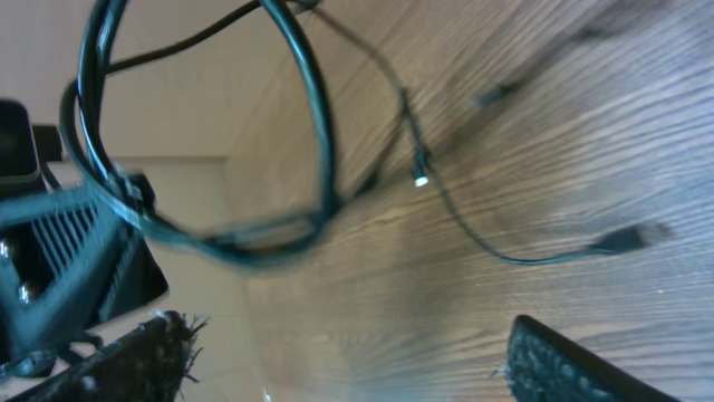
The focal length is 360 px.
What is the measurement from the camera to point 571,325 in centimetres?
31.0

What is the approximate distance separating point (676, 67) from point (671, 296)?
157mm

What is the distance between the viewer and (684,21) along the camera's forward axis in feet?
0.771

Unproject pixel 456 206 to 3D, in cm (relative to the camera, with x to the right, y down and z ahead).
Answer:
(11.4, 0.8, 40.1)

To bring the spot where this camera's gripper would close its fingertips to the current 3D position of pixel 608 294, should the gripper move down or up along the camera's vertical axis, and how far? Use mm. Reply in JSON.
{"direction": "down", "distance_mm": 41}

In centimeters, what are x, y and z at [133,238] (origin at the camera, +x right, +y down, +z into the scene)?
(-9.6, 1.7, 15.7)

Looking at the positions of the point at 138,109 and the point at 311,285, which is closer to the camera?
the point at 311,285

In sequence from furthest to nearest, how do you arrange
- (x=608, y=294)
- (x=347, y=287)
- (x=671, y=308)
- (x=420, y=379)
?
1. (x=347, y=287)
2. (x=420, y=379)
3. (x=608, y=294)
4. (x=671, y=308)

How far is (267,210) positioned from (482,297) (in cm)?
59.9

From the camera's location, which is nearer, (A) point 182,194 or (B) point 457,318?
(B) point 457,318

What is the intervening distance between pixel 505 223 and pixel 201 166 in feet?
3.285

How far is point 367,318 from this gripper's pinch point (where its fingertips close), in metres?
0.494

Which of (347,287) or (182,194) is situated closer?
(347,287)

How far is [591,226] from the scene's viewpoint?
29.1 cm

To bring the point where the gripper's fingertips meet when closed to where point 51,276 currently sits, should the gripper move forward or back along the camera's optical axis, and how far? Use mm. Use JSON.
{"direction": "forward", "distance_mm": 61}

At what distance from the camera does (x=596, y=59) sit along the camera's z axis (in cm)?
27.7

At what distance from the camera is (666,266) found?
254mm

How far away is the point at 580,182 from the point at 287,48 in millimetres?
588

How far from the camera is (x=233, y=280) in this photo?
3.550 feet

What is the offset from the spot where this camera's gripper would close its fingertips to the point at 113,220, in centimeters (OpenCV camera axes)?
(-9.7, -2.6, 5.1)

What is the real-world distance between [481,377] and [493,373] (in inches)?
0.79

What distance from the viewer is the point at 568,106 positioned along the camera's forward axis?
11.70 inches

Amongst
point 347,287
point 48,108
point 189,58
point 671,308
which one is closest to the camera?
point 671,308

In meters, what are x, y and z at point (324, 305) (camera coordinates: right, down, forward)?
(-0.056, 0.200, 0.681)

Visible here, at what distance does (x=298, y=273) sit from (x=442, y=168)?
1.473ft

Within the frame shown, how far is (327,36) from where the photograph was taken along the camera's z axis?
23.11 inches

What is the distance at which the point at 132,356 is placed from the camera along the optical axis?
0.070 m
